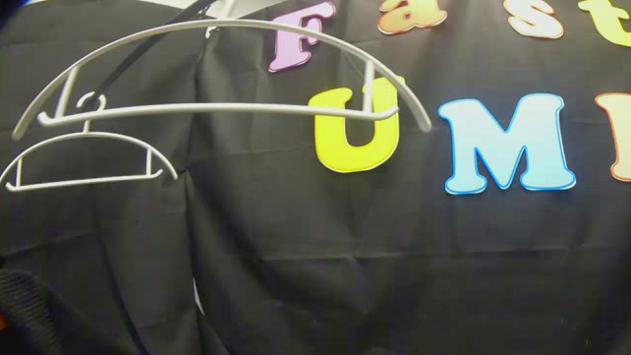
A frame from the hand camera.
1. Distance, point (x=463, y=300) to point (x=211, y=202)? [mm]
836
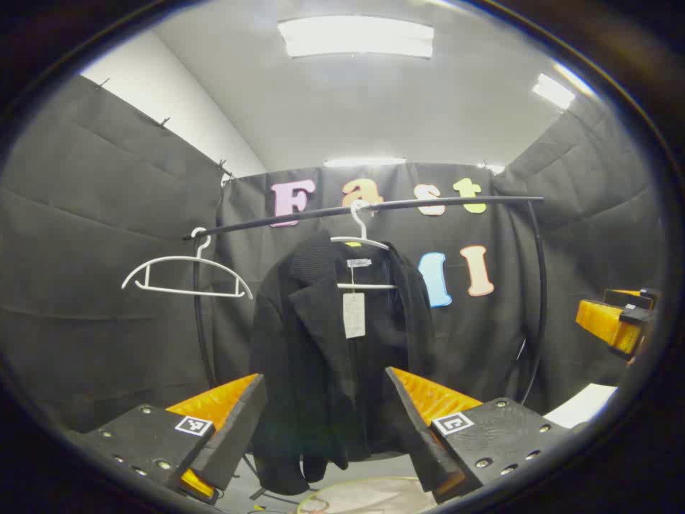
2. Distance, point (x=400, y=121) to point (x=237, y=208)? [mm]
2014
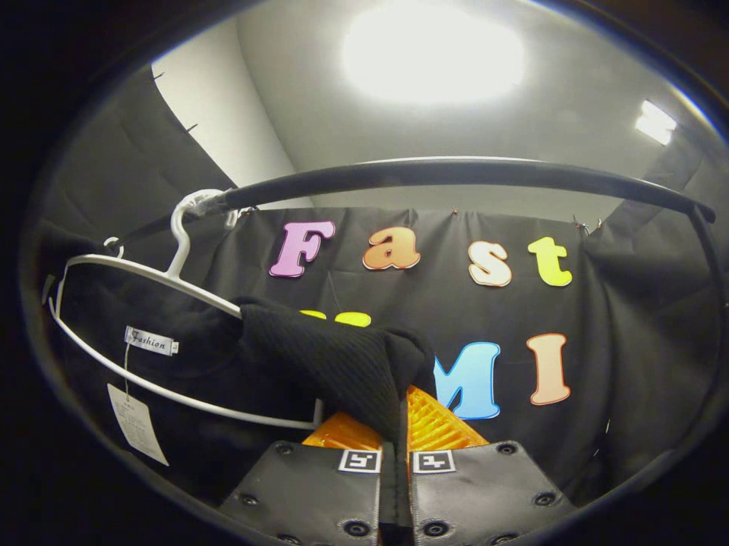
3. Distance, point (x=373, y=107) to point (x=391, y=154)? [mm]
574
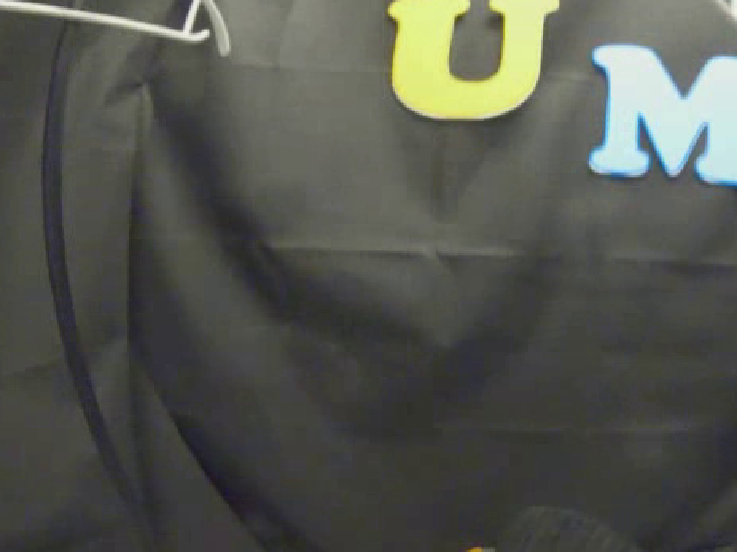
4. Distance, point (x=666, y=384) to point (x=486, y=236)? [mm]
261
